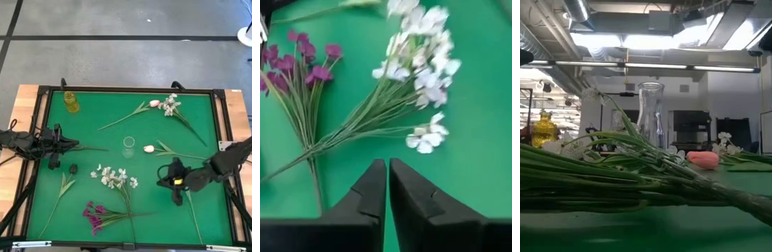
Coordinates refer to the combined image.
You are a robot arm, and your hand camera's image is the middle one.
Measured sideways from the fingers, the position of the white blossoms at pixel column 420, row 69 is 0.055 m to the right.
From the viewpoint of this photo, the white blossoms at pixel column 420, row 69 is 0.277 m away.
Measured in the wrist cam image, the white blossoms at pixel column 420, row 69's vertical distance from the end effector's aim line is 0.025 m up.
